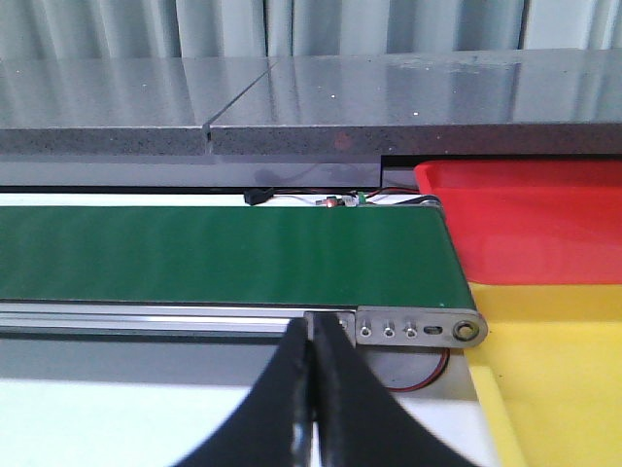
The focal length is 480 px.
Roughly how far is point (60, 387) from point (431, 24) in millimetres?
1127

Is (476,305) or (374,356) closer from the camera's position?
(476,305)

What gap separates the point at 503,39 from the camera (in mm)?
1175

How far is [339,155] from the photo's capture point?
2.005 feet

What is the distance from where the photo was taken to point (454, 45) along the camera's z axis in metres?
1.19

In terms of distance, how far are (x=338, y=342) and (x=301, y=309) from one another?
216 millimetres

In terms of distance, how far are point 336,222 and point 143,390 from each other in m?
0.20

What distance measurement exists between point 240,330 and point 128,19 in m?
1.10

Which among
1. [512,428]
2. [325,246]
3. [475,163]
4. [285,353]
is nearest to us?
[285,353]

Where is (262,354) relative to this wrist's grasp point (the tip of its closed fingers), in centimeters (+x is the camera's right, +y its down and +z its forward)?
(-3.8, 7.1, 25.6)

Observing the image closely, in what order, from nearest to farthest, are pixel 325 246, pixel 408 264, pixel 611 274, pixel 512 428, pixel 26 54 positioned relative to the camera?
1. pixel 512 428
2. pixel 408 264
3. pixel 325 246
4. pixel 611 274
5. pixel 26 54

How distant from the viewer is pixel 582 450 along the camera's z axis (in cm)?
28.5

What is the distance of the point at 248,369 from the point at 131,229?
0.16m

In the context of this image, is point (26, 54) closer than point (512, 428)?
No

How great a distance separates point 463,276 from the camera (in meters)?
0.33

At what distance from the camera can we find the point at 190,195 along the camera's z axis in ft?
2.16

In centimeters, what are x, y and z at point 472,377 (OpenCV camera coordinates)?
(10.5, 9.9, 30.8)

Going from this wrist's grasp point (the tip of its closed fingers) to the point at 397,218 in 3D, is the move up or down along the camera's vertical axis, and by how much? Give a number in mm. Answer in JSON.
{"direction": "up", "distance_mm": 35}

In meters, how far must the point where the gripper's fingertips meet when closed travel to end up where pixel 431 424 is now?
0.23

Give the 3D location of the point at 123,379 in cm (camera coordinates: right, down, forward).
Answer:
(-13.6, 11.6, 35.6)

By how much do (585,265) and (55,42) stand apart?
3.834 ft

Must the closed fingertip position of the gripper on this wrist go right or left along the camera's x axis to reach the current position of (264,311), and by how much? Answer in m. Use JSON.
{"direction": "left", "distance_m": 0.031}

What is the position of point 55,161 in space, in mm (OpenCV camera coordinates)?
(-341, -83, 654)

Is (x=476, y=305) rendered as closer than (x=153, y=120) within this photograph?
Yes

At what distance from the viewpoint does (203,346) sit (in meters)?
0.38

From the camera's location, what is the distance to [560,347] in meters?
0.36

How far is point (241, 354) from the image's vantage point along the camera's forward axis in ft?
1.23
